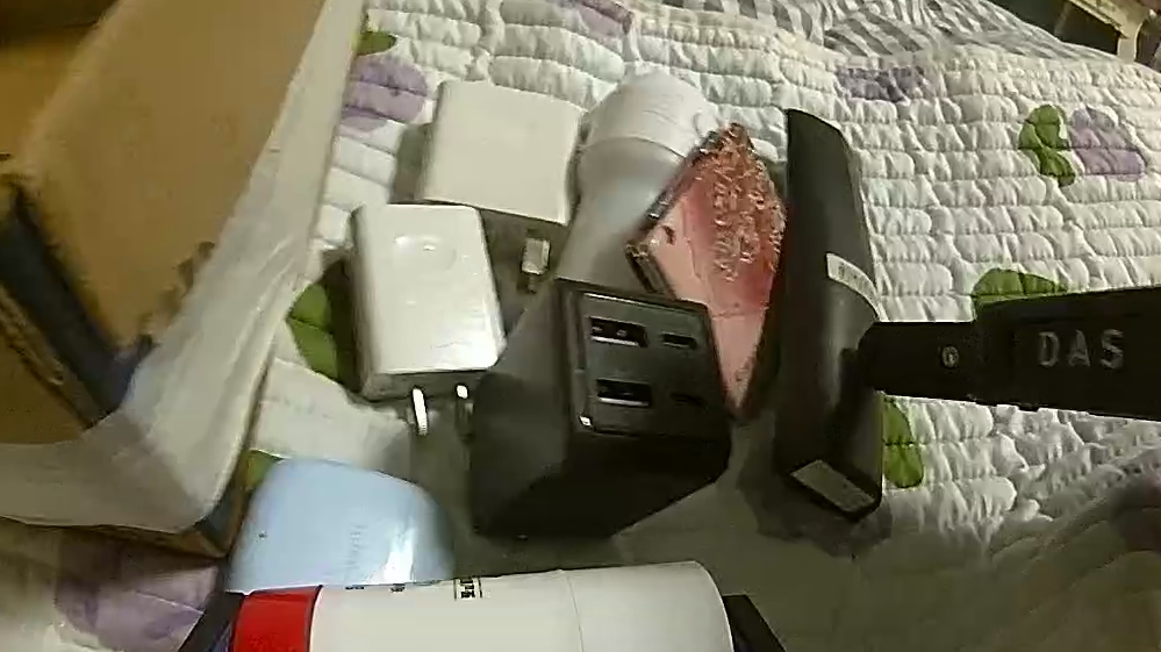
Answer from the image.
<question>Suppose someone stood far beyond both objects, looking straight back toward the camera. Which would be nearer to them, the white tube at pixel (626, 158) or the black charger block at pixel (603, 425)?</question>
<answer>the white tube</answer>
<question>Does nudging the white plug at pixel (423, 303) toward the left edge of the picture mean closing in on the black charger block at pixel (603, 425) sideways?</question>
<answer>no</answer>
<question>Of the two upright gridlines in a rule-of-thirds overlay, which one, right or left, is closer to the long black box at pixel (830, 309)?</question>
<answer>right</answer>
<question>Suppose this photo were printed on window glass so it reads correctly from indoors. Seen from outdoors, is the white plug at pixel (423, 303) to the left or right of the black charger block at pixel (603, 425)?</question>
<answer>right</answer>
